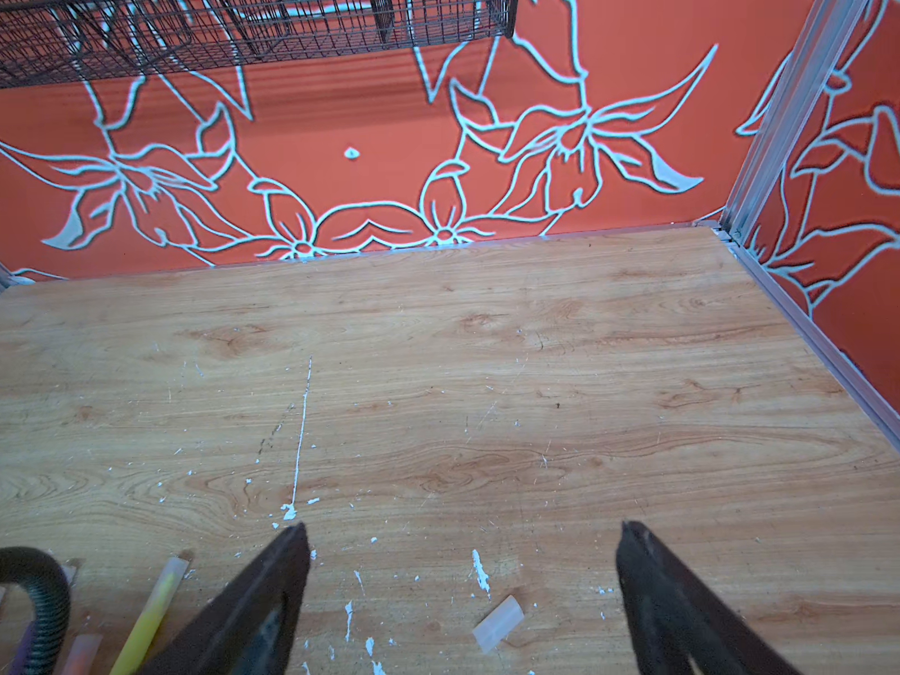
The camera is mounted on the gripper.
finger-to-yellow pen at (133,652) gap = 34.7 cm
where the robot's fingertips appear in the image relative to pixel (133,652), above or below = above
